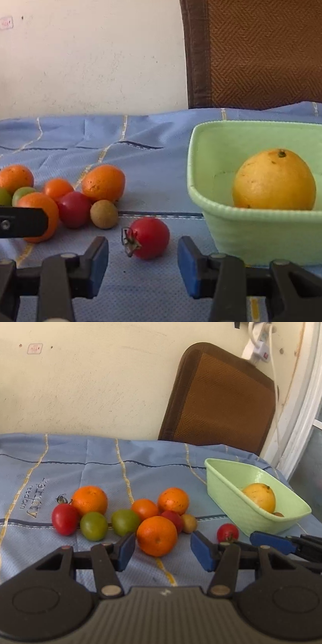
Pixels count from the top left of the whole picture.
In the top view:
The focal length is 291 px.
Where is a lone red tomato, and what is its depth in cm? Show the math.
Pixel: (147, 238)
Endpoints: (122, 238), (169, 238)
Size in the image = 169 - 122 = 47 px
Physical size ≈ 3.0 cm
Distance from the camera = focal length × physical size / size in the image = 291 × 3.0 / 47 = 18.6 cm
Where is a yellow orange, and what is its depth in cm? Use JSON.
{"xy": [274, 179], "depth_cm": 17.2}
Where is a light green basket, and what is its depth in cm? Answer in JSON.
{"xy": [303, 220], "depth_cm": 12.8}
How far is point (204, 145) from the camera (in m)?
0.268
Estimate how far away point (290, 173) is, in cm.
17.1
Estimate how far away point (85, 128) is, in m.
0.455
